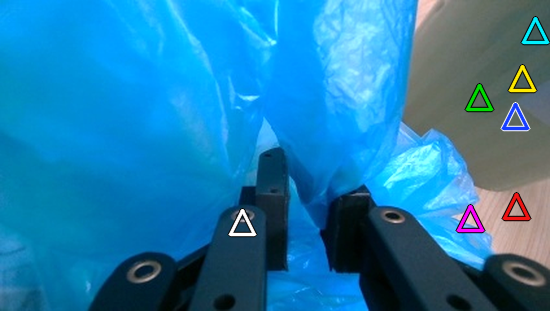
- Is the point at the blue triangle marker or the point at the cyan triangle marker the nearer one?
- the point at the cyan triangle marker
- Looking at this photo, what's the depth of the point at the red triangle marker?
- ~240 mm
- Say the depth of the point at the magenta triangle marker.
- ~214 mm
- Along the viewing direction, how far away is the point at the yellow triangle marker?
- ~170 mm
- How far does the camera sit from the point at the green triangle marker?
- ~193 mm
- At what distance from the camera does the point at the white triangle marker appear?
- ~70 mm
